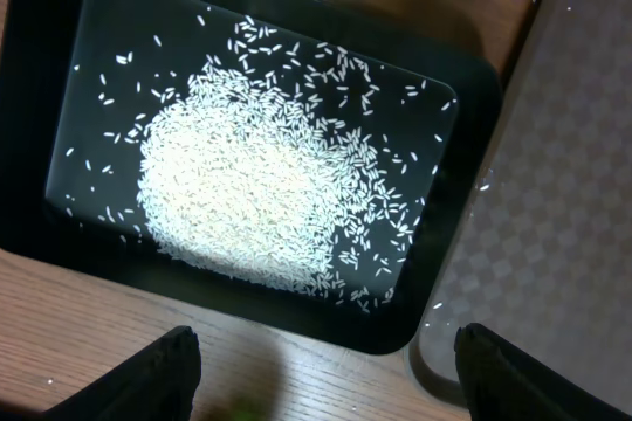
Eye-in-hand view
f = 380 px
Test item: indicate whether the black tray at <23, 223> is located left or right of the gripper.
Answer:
left
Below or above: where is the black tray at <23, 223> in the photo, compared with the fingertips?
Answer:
above
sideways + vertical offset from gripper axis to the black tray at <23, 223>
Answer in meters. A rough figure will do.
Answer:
left: 0.19 / down: 0.04
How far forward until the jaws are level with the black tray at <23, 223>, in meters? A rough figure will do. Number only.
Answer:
0.14
